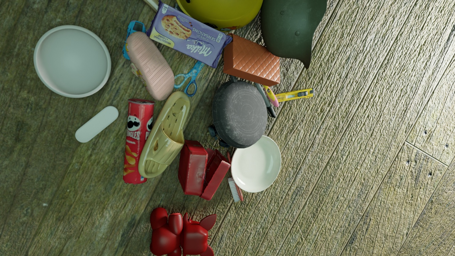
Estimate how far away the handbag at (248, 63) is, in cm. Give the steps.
Edge pixels: (223, 52), (280, 69)
Actual size across the view ≈ 16.7 cm
Size in pixels = √((280 − 223)² + (69 − 52)²) = 59 px
Focal length ≈ 330 px
Depth = focal length × actual size / size in pixels = 330 × 16.7 / 59 = 93.4 cm
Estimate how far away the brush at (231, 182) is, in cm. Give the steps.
Edge pixels: (226, 152), (242, 201)
Actual size across the view ≈ 16.2 cm
Size in pixels = √((242 − 226)² + (201 − 152)²) = 52 px
Depth = focal length × actual size / size in pixels = 330 × 16.2 / 52 = 102.8 cm
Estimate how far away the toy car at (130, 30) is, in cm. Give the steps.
Edge pixels: (142, 22), (123, 56)
Actual size across the view ≈ 10.3 cm
Size in pixels = √((142 − 123)² + (56 − 22)²) = 39 px
Depth = focal length × actual size / size in pixels = 330 × 10.3 / 39 = 87.2 cm
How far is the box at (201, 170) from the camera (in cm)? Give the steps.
Edge pixels: (209, 148), (188, 194)
Actual size across the view ≈ 14.4 cm
Size in pixels = √((209 − 188)² + (194 − 148)²) = 51 px
Depth = focal length × actual size / size in pixels = 330 × 14.4 / 51 = 93.2 cm
